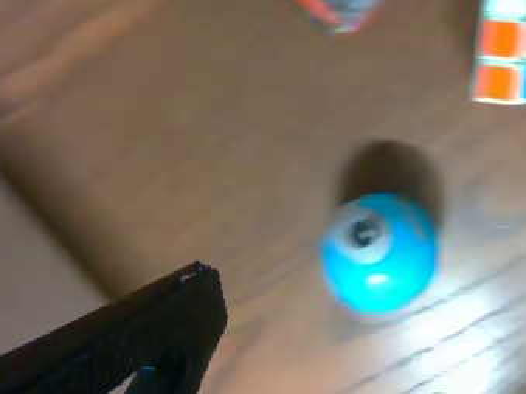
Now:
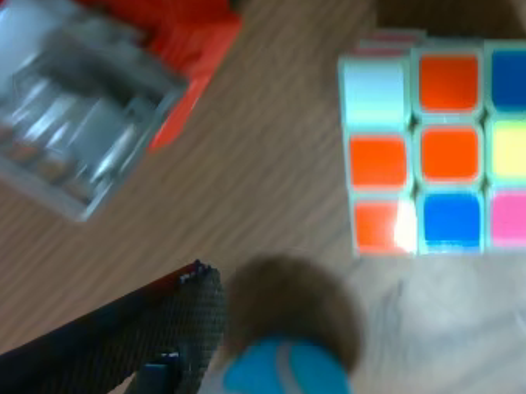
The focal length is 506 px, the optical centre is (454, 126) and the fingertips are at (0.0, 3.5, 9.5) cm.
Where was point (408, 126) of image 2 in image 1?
[525, 19]
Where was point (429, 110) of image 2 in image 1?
out of view
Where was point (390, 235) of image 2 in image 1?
[503, 88]
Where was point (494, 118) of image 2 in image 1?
out of view
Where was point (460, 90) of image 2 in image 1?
out of view
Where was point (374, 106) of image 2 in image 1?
[507, 3]
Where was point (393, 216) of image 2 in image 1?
[508, 75]
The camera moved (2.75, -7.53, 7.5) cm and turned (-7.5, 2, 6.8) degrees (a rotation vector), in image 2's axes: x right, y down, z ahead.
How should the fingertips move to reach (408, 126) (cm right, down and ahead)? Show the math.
In image 1: (525, 19)
Lens distortion: small
Without the rotation = (525, 19) rotated by (7.5, -2, -6.8) degrees = (492, -59)
Disparity in y = -59 - 126 = -185 px
Pixels from centre = -59 - 126 = -185 px
Depth = (focal length * move down - pixels from centre * move ahead) / disparity = (506 * (-7.53) - (-185) * 7.5) / (-185) = (-3810.18 - (-1387.5)) / (-185) = -2422.68 / (-185) = 13.1 cm
Right of the camera = (x - centre x) * depth / focal length = (408 - 454) * 13.1 / 506 = -1.2 cm
Down from the camera = (y - centre y) * depth / focal length = (126 - 126) * 13.1 / 506 = 0.0 cm
From the fingertips = (right, down, depth) - fingertips = (-1.2, 0.0, 13.1) - (0.0, 3.5, 9.5) = (-1.2, -3.5, 3.6) cm
Would the fingertips close on that exact spot? no
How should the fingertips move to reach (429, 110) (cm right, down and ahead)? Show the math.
In image 1: out of view, so can't triangulate
Estimated depth ~ 12.9 cm
Right of the camera = (x - centre x) * depth / focal length = (429 - 454) * 12.9 / 506 = -0.6 cm
Down from the camera = (y - centre y) * depth / focal length = (110 - 126) * 12.9 / 506 = -0.4 cm
From the fingertips = (right, down, depth) - fingertips = (-0.6, -0.4, 12.9) - (0.0, 3.5, 9.5) = (-0.6, -3.9, 3.4) cm
Would the fingertips close on that exact spot? no
